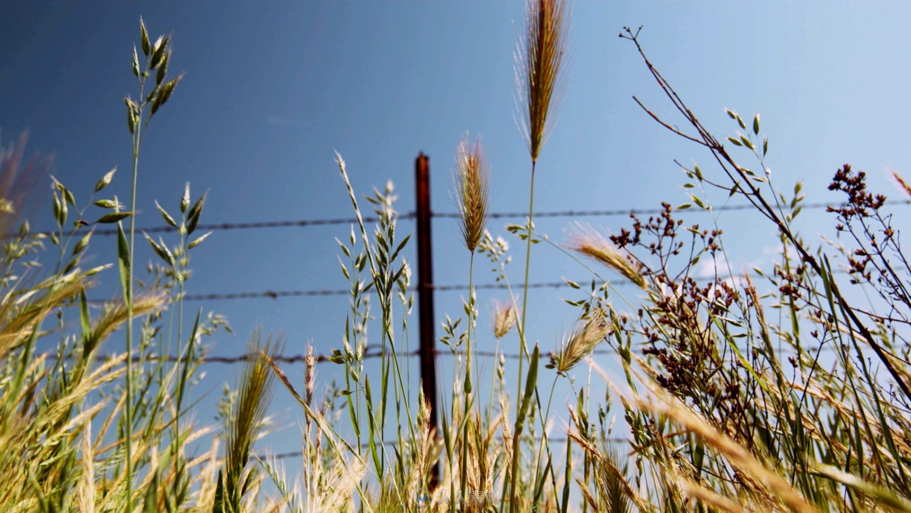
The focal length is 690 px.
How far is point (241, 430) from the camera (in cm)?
67.2
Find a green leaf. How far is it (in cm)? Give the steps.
Location: (124, 263)
Endpoints: (119, 223), (129, 307)
Span in pixels = sqrt((129 - 119)^2 + (307 - 223)^2) = 85 px
True span: about 7.0 cm
Depth = focal length * true span / span in pixels = 690 * 7.0 / 85 = 56.8 cm
